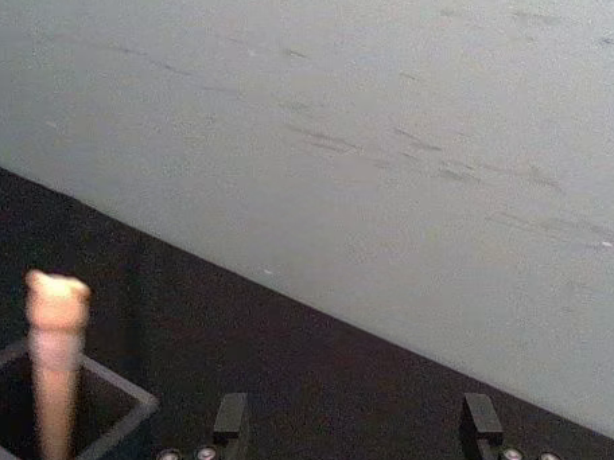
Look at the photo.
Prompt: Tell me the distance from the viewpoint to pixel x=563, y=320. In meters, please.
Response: 0.410 m

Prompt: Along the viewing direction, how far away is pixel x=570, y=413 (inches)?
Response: 17.0 in

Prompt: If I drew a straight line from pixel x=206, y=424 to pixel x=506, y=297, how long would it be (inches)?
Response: 9.9 in

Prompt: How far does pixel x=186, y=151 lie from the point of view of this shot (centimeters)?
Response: 52.2 cm

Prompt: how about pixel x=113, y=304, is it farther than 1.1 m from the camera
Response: no

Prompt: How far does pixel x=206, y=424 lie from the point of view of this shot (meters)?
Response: 0.359 m

